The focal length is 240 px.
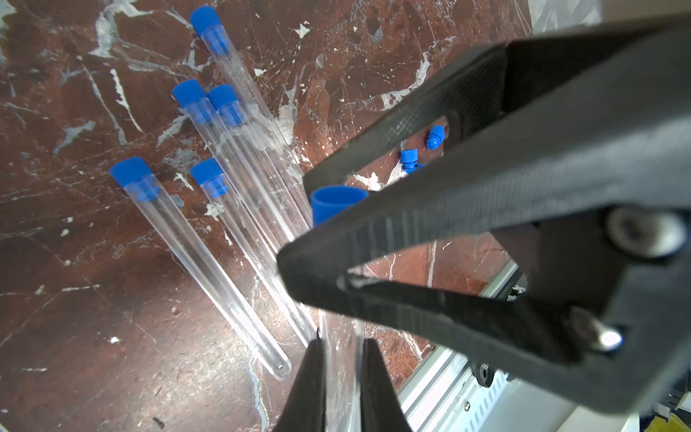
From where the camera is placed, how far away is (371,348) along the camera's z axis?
86mm

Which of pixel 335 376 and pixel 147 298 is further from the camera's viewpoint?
pixel 147 298

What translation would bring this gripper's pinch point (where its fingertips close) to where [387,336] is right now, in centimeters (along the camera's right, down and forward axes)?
(4.2, 5.8, 13.7)

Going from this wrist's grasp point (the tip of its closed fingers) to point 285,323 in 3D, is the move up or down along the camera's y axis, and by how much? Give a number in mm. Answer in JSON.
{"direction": "down", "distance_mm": 25}

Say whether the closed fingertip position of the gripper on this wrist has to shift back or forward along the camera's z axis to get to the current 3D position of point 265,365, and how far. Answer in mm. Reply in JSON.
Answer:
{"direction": "forward", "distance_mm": 77}

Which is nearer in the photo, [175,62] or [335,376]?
[335,376]

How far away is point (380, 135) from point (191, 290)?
144 millimetres

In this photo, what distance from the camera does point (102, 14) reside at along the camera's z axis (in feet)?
0.422

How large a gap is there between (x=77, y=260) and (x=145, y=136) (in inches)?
2.75

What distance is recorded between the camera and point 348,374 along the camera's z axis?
0.084 meters

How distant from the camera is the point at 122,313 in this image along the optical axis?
13.3cm

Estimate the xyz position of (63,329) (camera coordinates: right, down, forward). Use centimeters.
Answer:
(-14.2, 5.4, 12.2)

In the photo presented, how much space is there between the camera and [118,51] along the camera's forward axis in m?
0.132

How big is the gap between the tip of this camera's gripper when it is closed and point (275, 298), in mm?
94

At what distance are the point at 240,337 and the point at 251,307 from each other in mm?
19

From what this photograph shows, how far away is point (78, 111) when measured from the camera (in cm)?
12.4

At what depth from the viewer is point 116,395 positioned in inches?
5.22

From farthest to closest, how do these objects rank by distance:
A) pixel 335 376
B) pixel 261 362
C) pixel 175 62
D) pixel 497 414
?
pixel 497 414 > pixel 261 362 > pixel 175 62 > pixel 335 376

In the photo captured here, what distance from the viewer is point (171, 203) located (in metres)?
0.142

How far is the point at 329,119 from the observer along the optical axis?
0.199m

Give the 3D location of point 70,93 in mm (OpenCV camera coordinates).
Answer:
(-139, -58, 123)

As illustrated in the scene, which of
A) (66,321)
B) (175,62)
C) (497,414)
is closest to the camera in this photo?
(66,321)

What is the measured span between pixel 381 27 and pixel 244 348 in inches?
10.85

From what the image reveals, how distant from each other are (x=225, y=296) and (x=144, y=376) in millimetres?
56

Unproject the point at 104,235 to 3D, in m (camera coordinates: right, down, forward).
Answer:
(-0.129, 0.011, 0.129)

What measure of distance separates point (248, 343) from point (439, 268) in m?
0.204

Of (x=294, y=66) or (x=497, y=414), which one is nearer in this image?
(x=294, y=66)
